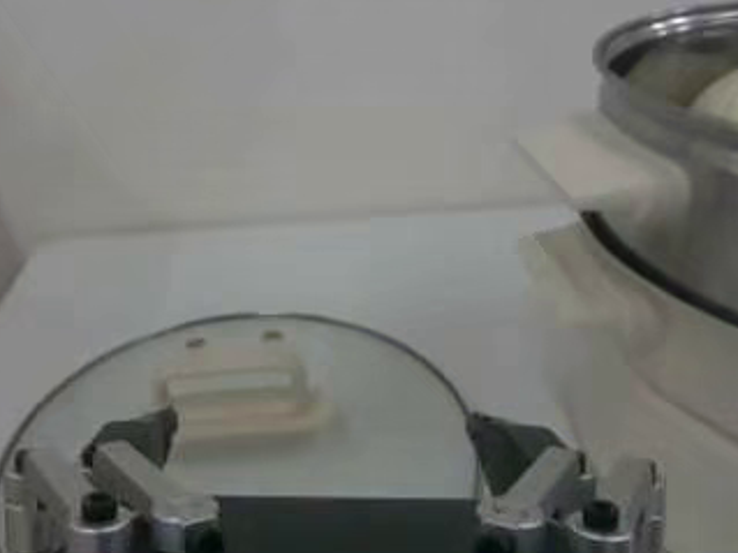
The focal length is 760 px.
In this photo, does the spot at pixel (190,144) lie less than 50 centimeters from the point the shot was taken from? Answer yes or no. No.
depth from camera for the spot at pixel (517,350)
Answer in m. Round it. ~0.53 meters.
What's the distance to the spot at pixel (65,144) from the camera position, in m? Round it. ~0.65 meters.
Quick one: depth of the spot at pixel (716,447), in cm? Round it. ~33 centimeters.
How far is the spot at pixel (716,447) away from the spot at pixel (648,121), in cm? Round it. ~14 centimeters.
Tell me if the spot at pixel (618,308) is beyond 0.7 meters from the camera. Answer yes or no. No.
